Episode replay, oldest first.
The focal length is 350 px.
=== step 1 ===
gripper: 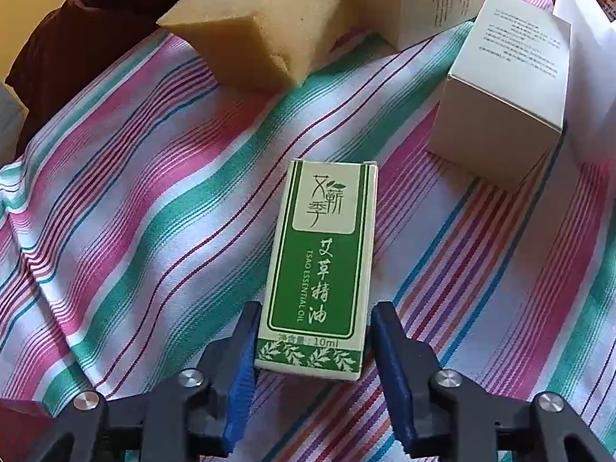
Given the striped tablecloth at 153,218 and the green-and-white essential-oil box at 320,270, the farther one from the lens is the striped tablecloth.
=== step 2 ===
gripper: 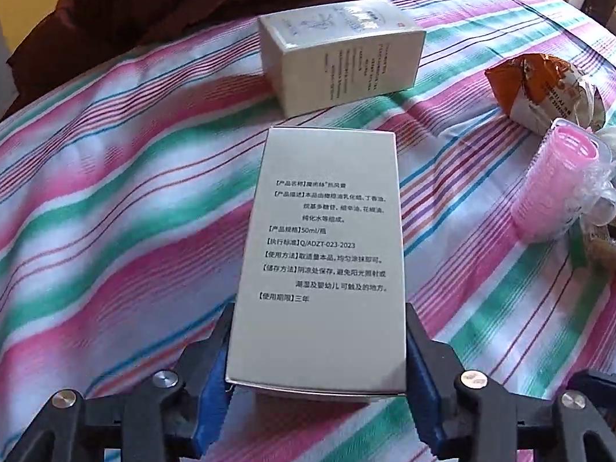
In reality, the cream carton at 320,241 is 4.9 cm wide.
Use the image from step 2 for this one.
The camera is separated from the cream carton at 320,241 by 10.8 cm.
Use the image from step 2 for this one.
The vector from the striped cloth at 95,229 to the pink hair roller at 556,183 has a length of 23.5 cm.
